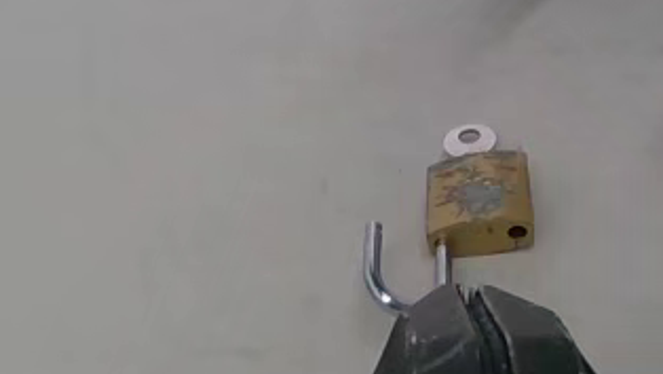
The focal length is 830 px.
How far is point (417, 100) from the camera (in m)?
0.212
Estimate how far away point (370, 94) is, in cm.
21.7
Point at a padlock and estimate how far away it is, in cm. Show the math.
Pixel: (480, 212)
Edge pixels: (427, 203), (531, 203)
Apparent size = 531 - 427 = 104 px
True size: about 2.2 cm
Depth = focal length * true size / apparent size = 830 * 2.2 / 104 = 17.6 cm
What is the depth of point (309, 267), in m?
0.180
